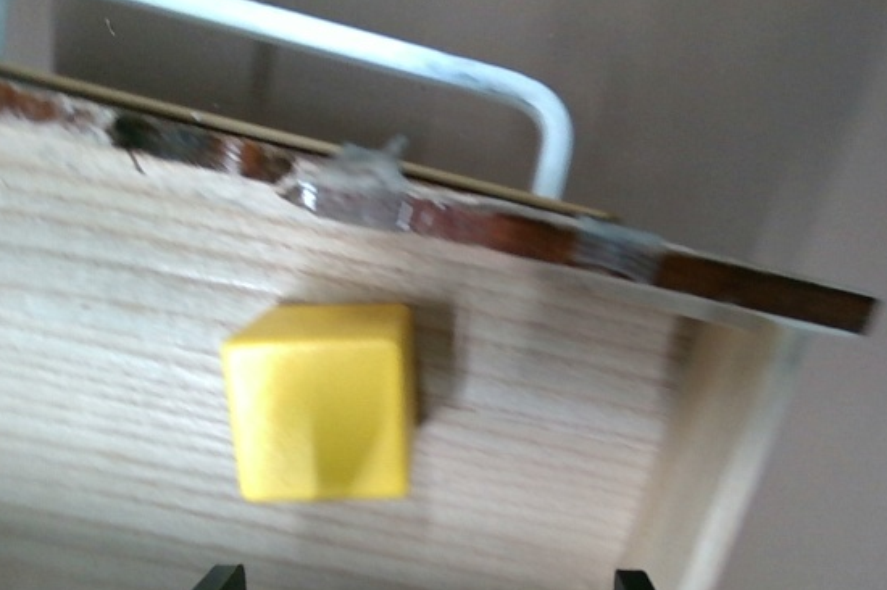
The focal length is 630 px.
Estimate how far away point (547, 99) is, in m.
0.168
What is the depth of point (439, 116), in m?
0.305
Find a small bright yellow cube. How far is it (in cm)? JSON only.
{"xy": [320, 378], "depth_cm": 16.9}
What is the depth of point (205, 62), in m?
0.295
